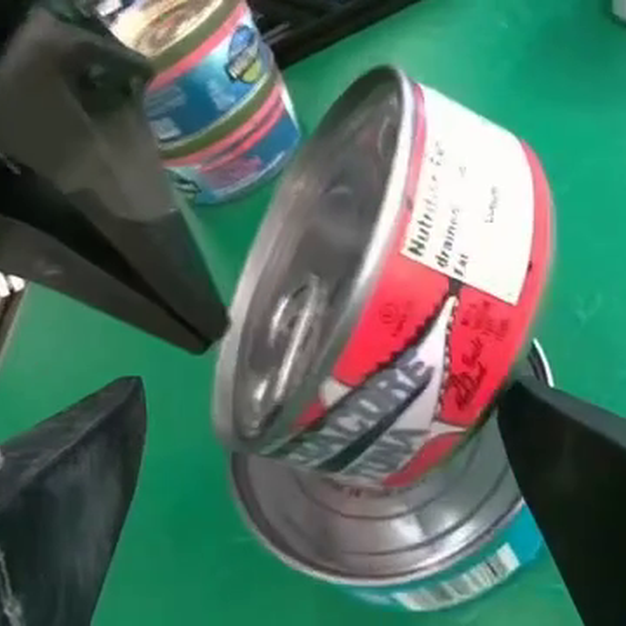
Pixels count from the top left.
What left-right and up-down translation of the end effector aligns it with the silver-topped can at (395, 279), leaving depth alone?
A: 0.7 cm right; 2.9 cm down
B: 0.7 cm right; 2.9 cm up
B
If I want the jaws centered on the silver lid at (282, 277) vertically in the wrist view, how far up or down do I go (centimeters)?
1.7 cm up.
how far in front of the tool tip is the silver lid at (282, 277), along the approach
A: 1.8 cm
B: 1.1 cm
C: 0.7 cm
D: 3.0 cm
D
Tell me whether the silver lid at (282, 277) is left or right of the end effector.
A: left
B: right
A
